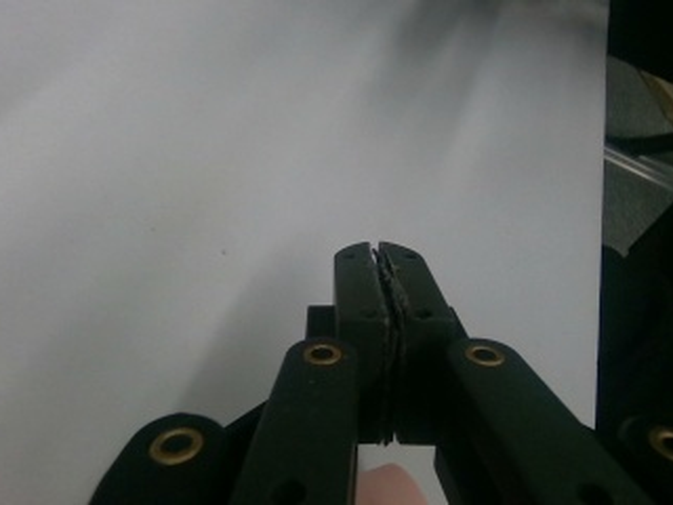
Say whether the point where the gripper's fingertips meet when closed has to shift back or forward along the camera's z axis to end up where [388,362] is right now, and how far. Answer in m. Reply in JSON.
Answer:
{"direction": "back", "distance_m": 0.035}

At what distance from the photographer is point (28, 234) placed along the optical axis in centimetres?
13.5

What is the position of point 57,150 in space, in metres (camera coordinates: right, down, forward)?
(-0.093, -0.034, 0.151)

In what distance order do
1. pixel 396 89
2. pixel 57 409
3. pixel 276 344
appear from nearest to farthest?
pixel 57 409 → pixel 276 344 → pixel 396 89

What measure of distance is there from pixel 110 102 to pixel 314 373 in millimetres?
147

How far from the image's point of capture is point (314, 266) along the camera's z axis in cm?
15.4

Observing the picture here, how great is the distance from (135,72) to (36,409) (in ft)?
0.41

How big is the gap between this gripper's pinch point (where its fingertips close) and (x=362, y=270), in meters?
0.02

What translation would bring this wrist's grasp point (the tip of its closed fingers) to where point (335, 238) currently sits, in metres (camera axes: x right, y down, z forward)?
(-0.010, -0.012, 0.047)

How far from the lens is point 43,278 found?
130 mm

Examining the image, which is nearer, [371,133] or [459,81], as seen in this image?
[371,133]

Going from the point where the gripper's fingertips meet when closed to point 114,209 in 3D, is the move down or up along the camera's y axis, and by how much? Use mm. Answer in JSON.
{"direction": "up", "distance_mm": 21}

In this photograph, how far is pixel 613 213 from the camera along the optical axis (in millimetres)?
1242

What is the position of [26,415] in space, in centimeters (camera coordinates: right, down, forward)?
(-7.8, 4.1, 11.3)

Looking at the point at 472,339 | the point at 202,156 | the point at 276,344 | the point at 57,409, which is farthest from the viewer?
the point at 202,156

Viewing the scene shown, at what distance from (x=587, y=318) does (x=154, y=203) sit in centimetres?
16.1

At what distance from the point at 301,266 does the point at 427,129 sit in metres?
0.09

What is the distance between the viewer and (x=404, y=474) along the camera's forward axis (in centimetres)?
12.8

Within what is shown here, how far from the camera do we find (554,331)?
0.538 ft

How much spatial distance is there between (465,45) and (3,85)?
207 millimetres

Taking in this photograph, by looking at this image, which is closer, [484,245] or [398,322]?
[398,322]

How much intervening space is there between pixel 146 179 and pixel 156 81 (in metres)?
0.05

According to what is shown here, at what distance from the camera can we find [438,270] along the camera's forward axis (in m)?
0.17

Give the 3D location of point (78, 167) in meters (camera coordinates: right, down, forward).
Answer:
(-0.085, -0.028, 0.150)

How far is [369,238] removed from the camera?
6.46 inches

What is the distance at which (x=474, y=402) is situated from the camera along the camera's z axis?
2.39 inches

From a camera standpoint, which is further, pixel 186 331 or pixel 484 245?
pixel 484 245
